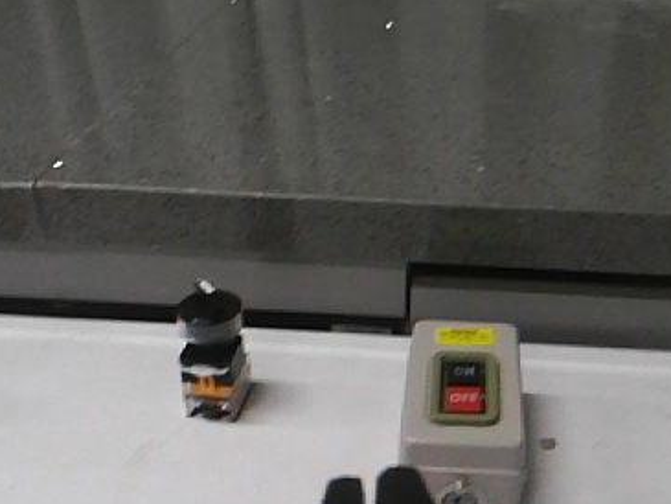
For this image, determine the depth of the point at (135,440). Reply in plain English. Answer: Seen from the camera, the point at (135,440) lies at a depth of 0.488 metres.
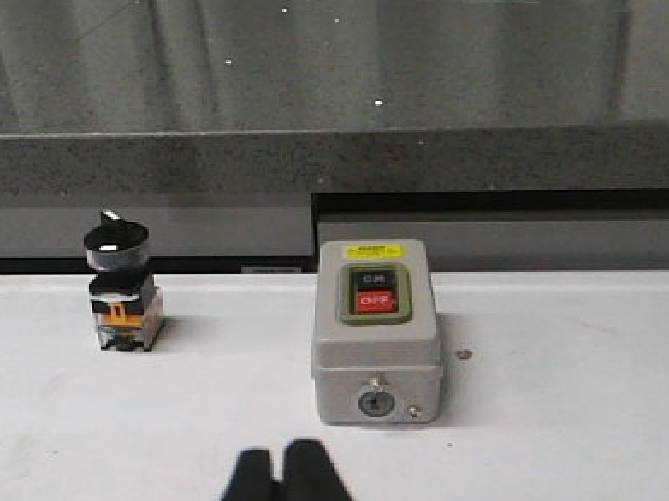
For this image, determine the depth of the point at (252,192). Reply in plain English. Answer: Seen from the camera, the point at (252,192) lies at a depth of 0.501 metres.
